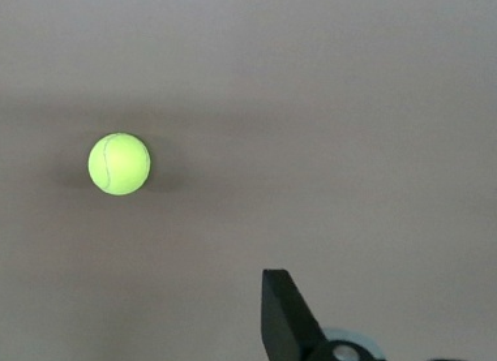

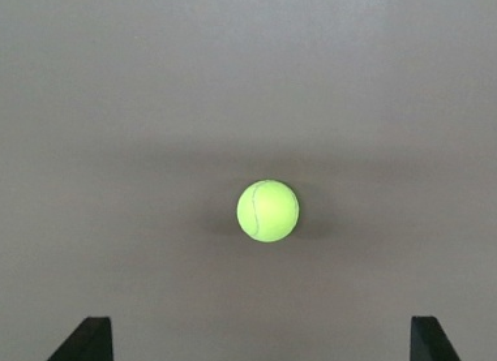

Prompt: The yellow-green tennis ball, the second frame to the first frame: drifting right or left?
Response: left

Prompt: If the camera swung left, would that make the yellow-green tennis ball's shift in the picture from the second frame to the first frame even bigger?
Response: no

